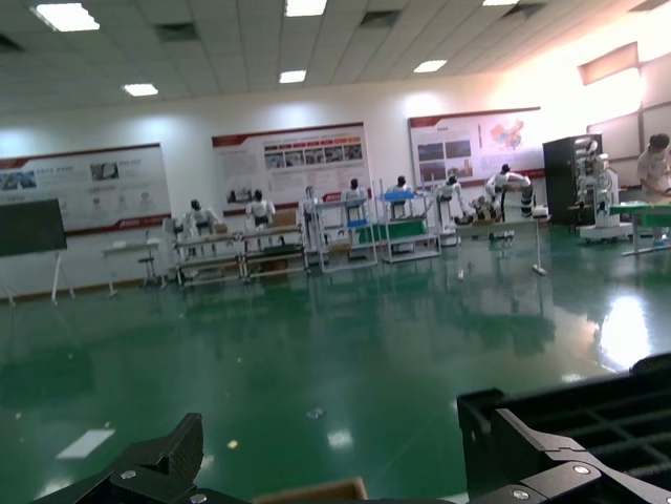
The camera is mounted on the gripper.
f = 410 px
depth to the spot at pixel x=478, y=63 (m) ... 7.33
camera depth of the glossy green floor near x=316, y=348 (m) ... 3.39
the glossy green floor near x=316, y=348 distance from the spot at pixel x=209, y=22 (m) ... 4.21
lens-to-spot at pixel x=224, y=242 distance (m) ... 6.76
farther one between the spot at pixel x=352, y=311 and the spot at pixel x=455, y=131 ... spot at pixel x=455, y=131
